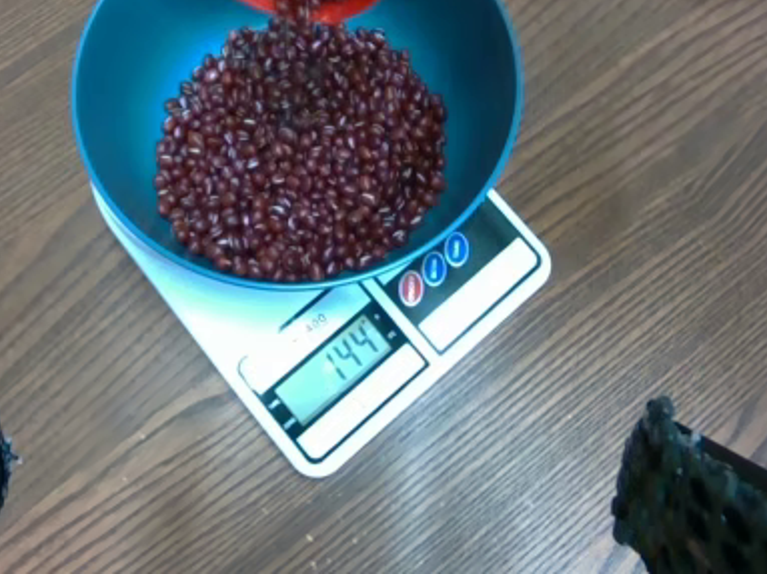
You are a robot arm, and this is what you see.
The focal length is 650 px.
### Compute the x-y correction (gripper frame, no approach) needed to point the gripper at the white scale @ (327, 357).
Right: 0.002m / down: 0.113m.

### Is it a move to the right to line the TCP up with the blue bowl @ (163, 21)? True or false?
False.

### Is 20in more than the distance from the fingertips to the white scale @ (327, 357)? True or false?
True.

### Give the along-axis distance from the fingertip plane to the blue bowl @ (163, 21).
Roughly 0.229m.

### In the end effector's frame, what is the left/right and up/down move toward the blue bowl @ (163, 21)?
Left: 0.071m / up: 0.023m.

